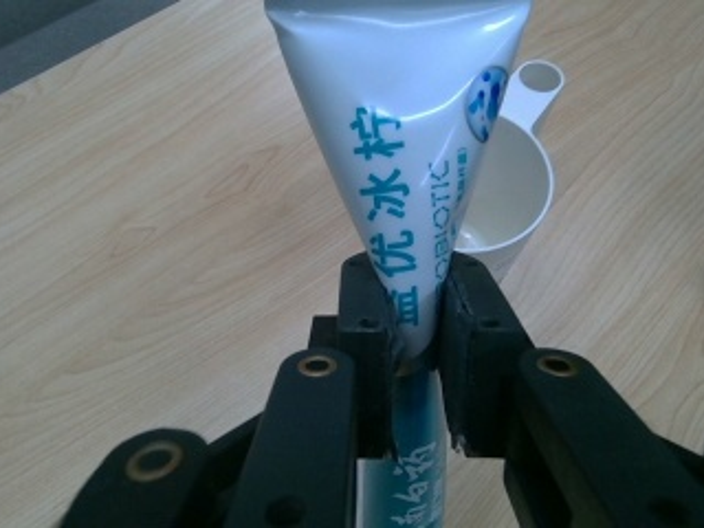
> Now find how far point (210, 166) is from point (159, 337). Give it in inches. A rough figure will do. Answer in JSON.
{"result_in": 5}
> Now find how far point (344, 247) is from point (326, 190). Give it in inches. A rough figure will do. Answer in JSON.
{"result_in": 2}
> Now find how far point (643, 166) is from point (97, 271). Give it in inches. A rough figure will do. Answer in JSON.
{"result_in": 14}
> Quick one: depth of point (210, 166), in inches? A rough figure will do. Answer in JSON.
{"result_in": 13}
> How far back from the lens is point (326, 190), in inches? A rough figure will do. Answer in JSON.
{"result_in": 13}
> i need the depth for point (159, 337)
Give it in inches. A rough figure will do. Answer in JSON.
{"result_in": 11}
